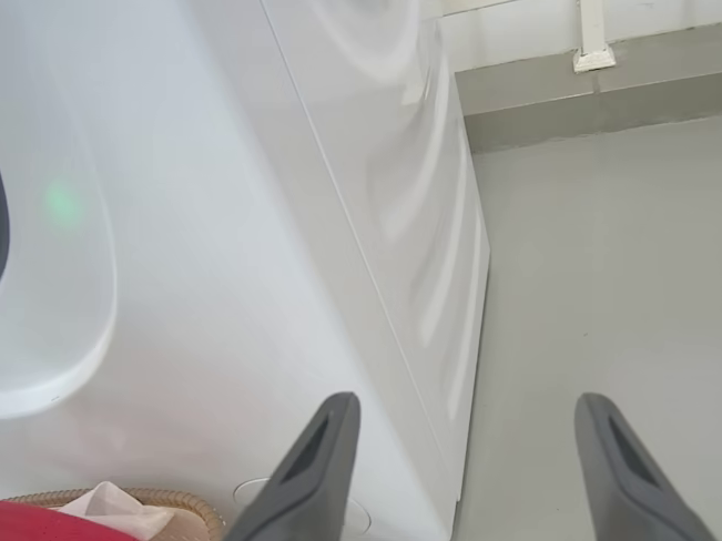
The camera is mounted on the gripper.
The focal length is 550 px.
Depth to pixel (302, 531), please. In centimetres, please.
I'd say 7.9 centimetres.
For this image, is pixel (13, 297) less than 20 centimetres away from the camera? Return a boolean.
False
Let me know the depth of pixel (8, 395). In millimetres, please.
424 millimetres, roughly.
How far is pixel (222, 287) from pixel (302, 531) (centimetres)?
Somewhere around 21.9 centimetres.
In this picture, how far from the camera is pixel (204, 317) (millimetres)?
305 millimetres or so.
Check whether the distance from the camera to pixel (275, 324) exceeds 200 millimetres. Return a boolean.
True
